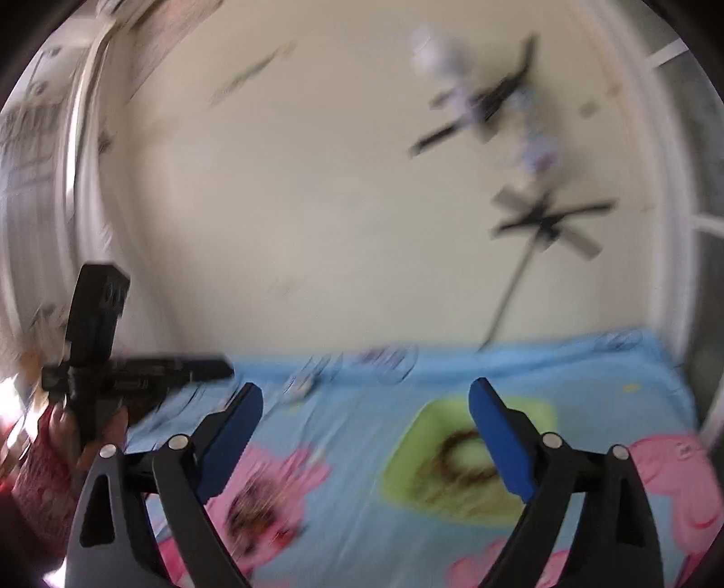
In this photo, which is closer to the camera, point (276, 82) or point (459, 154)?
point (459, 154)

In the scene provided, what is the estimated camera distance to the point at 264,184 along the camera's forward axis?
499mm

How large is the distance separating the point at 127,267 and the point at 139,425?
499mm

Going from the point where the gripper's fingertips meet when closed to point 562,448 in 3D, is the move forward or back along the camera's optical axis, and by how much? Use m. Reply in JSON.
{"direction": "back", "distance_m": 0.072}

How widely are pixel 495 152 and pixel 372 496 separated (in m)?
0.509

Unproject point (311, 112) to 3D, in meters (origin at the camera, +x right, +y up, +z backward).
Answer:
(-0.096, 0.361, -0.414)

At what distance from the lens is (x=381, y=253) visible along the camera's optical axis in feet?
1.560

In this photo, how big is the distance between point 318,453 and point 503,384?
1.001 ft

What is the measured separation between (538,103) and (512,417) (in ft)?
1.562

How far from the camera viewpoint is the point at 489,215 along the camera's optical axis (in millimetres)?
390

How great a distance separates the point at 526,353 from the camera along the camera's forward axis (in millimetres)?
407

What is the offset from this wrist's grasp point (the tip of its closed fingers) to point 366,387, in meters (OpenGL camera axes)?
(0.003, -0.110, -0.370)

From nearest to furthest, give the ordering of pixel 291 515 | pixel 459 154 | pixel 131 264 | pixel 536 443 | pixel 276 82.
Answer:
pixel 536 443 < pixel 291 515 < pixel 459 154 < pixel 276 82 < pixel 131 264

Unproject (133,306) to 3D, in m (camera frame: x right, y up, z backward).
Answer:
(-0.740, 0.006, -0.669)

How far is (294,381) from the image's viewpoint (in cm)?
56.9

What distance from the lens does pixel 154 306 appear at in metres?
0.728

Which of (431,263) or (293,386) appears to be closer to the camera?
(431,263)

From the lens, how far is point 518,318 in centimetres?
42.9

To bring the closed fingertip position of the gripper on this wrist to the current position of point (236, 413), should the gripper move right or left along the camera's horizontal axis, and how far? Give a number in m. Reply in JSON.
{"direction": "left", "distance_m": 0.045}

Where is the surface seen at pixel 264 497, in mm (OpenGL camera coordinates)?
(-133, -253, -293)

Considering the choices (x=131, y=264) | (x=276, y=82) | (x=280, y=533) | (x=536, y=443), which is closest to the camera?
(x=536, y=443)

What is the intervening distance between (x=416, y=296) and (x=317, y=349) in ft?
0.817

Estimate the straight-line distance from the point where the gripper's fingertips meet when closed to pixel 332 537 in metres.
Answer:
0.235

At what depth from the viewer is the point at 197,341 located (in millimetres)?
763

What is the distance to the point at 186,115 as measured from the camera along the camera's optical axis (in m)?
0.494

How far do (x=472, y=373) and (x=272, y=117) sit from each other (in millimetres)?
616
